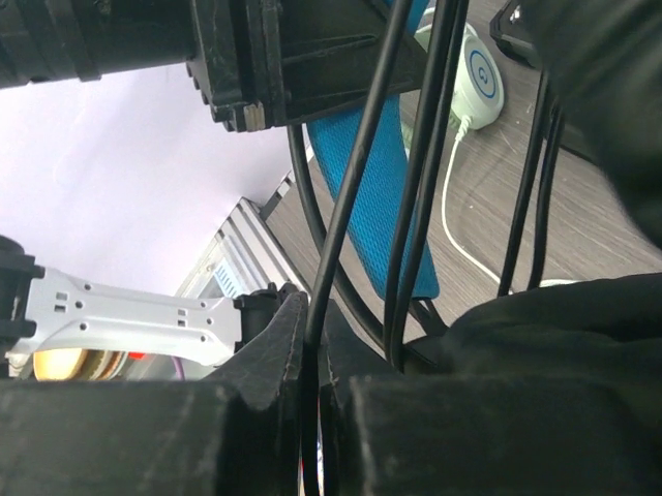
Query: Between pixel (591, 191) and pixel (57, 86), how far is it?
A. 104.2 centimetres B. 60.5 centimetres
Result: B
Query: Pixel (119, 125) vs pixel (235, 106): how much deeper into the scene is the first?
A. 45.4 centimetres B. 12.2 centimetres C. 87.5 centimetres D. 23.6 centimetres
Result: A
Query: When you look at this photo, can you tell me which of the two, pixel (220, 268) or pixel (591, 191), is positioned farther away from the camera that took it?
A. pixel (591, 191) B. pixel (220, 268)
Result: B
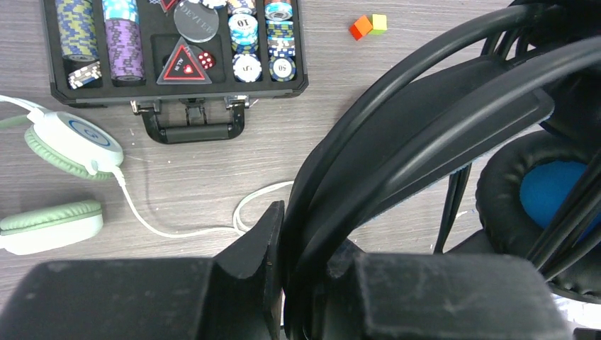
Query: Between pixel (225, 76) and pixel (362, 57), how far is it?
A. 12.8 centimetres B. 24.7 centimetres
Result: B
Query: Pixel (362, 57) vs pixel (225, 76): how much deeper into the scene is the first?
A. 16.5 centimetres B. 10.5 centimetres
Result: B
Query: When you look at this photo, can you tell me which of the two, pixel (376, 135) or pixel (69, 21), is positioned farther away from the camera that took it?
A. pixel (69, 21) B. pixel (376, 135)
Result: A
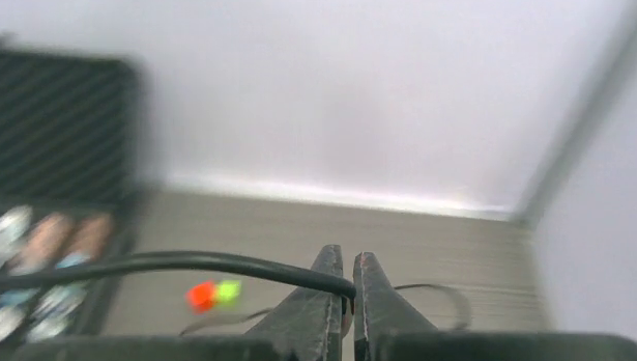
Query: Between pixel (561, 142) and pixel (225, 288), how far is it?
A. 30.6 centimetres B. 54.8 centimetres
Result: B
Query: When you look at this photo, can you tell me which of the two, pixel (46, 306) or pixel (561, 142), is positioned farther away from the camera that took it?
A. pixel (561, 142) B. pixel (46, 306)
Result: A
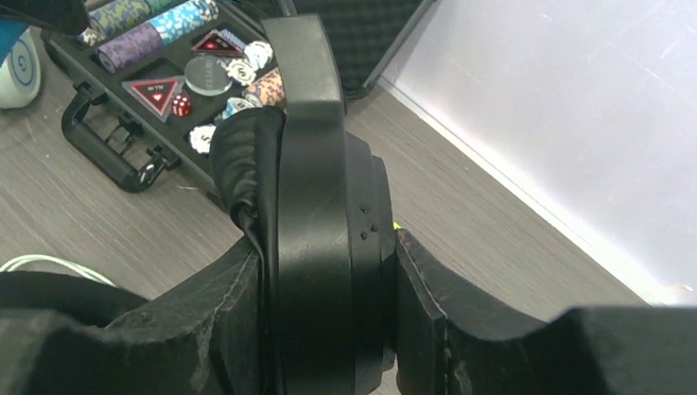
Query: Between pixel (211, 338) and pixel (5, 158), how far is it?
A. 27.8 centimetres B. 39.8 centimetres C. 19.4 centimetres D. 56.9 centimetres
Result: D
Query: When you look at this photo, can you tell me which of the two, pixel (211, 338) or pixel (5, 158), is positioned farther away from the camera that took it?
A. pixel (5, 158) B. pixel (211, 338)
Result: A
